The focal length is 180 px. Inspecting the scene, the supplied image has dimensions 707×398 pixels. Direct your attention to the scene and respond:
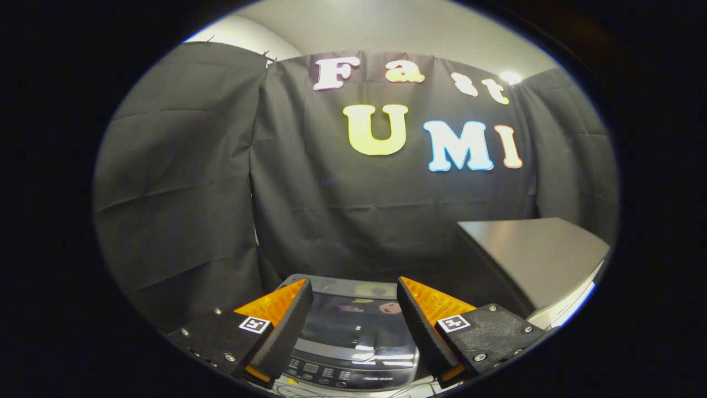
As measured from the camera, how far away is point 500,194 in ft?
2.482

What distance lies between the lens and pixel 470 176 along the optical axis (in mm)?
779

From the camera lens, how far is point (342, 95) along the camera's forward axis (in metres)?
0.775

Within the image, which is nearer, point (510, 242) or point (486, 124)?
point (510, 242)

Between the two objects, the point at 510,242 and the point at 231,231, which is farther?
the point at 231,231

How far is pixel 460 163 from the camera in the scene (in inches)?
30.69

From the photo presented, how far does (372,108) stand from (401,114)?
151 millimetres

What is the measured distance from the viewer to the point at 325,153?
79.0cm

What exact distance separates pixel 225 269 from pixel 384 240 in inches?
29.41

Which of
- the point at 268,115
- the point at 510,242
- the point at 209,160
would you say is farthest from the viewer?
the point at 268,115

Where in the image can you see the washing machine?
(353,342)

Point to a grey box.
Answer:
(531, 260)

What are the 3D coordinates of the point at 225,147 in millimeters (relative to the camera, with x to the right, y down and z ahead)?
(-576, -289, 587)

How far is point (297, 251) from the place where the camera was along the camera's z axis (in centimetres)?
80.9

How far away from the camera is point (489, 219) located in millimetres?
790

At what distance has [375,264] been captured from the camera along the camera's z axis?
87.0cm

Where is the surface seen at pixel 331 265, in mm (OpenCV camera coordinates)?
(-137, 338, 858)

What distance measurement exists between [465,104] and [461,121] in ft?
0.513

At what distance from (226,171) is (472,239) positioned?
0.852 meters
